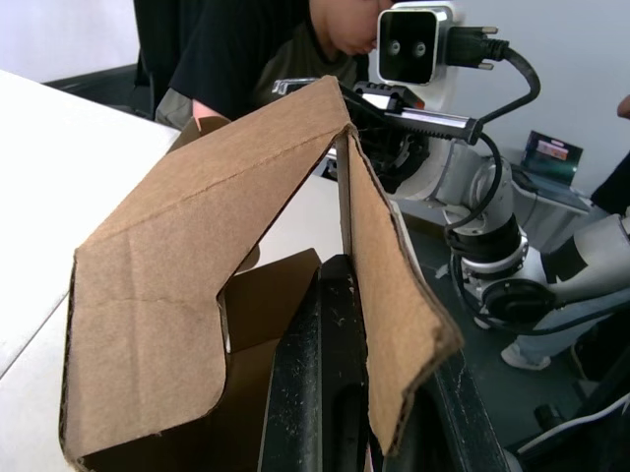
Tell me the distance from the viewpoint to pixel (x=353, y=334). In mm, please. 65 mm or so.
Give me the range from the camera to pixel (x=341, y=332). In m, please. Close to 0.065 m.
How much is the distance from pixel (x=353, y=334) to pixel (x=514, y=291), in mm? They're about 354 mm apart.
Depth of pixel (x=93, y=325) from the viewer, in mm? 74 mm or so.
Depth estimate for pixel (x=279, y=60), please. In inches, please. About 34.7 in.
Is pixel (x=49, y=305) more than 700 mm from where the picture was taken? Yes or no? no
